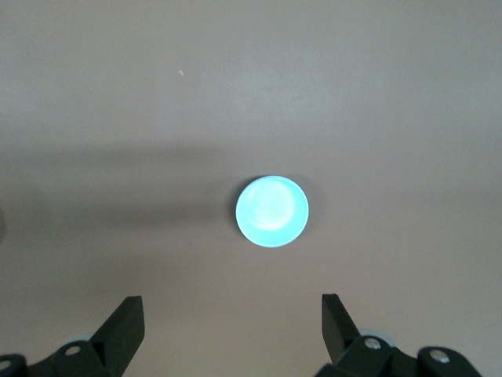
- Report the distance the blue bowl seen at (272, 204) lies ahead of the fingertips along the gripper's heading. In millimeters, please. Return JSON.
- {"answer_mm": 364}
- Hey, is the hand aimed at the blue bowl seen at (272, 204) to within about 30 mm? Return JSON.
- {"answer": false}
